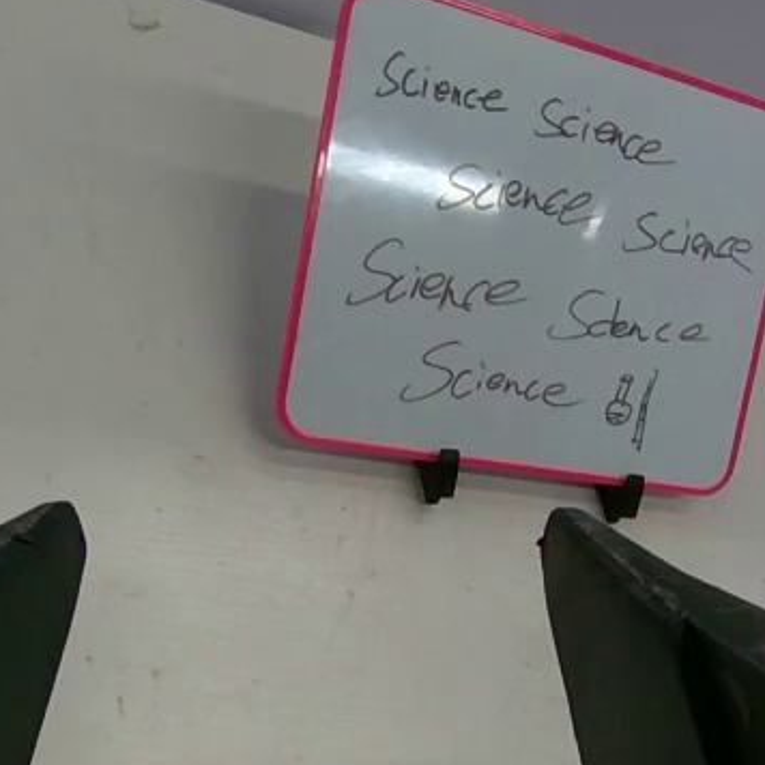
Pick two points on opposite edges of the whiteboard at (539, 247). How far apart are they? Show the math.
Physical size ~ 27.6 cm
Edges: (498, 468), (579, 39)
Apparent size = sqrt((579 - 498)**2 + (468 - 39)**2) = 437 px
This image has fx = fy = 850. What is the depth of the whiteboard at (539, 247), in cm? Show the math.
Depth = focal length * physical size / apparent size = 850 * 27.6 / 437 = 53.7 cm
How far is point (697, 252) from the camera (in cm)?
57.8
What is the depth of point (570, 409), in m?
0.565
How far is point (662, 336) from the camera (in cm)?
57.9
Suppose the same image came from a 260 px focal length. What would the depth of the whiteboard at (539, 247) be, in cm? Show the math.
Depth = focal length * physical size / apparent size = 260 * 27.6 / 437 = 16.4 cm
